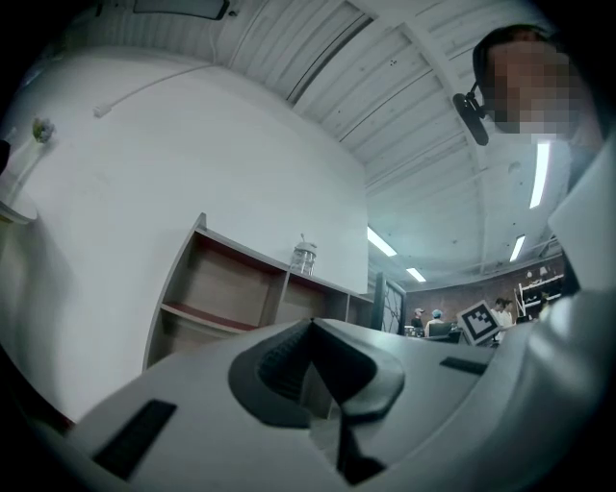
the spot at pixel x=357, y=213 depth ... 1.13 m
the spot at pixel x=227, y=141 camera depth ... 0.61 m
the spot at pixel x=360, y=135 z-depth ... 1.34 m
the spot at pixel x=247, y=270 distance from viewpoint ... 0.51 m
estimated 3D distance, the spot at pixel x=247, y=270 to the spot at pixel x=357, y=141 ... 1.77 m
